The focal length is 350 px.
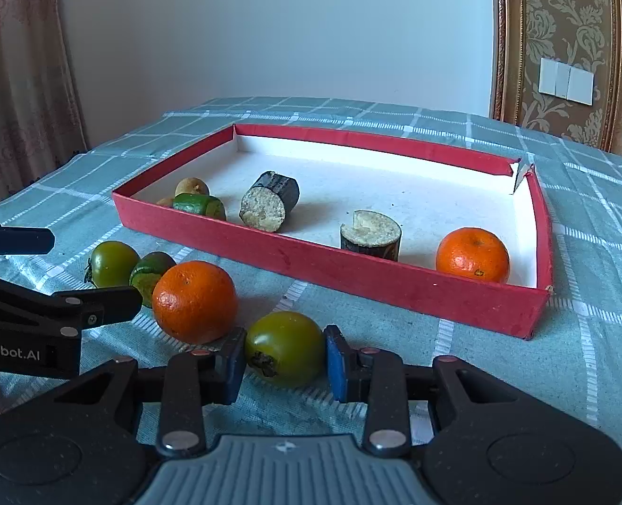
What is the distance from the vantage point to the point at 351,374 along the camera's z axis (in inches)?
3.67

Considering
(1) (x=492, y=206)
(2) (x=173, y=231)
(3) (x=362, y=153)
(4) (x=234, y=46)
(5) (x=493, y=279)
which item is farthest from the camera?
(4) (x=234, y=46)

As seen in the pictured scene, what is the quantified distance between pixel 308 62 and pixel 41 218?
73.2 centimetres

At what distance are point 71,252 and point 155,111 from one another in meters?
0.849

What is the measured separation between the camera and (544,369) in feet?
0.488

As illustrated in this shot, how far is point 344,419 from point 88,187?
0.392m

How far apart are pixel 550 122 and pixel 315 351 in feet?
2.973

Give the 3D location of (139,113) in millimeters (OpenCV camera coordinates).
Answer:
(-522, -432, 941)

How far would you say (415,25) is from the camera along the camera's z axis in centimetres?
70.2

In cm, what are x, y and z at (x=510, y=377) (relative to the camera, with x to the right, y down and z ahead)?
(10.1, 6.2, 14.8)

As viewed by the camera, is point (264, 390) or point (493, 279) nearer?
point (264, 390)

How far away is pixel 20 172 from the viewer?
0.790 m

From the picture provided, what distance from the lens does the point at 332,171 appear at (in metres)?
0.340

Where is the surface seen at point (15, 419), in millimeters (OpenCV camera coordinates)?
(-58, 34, 46)

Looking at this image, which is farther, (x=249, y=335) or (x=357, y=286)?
(x=357, y=286)

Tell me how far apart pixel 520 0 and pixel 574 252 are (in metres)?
0.713

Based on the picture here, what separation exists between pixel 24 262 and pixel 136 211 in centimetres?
12.6

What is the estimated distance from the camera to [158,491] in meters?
0.041

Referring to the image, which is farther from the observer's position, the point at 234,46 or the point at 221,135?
the point at 234,46

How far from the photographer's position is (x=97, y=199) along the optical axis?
0.332 meters

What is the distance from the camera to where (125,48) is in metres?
0.821

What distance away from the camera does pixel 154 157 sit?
42.3cm

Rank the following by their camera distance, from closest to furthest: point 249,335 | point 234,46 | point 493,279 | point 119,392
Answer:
point 119,392 → point 249,335 → point 493,279 → point 234,46
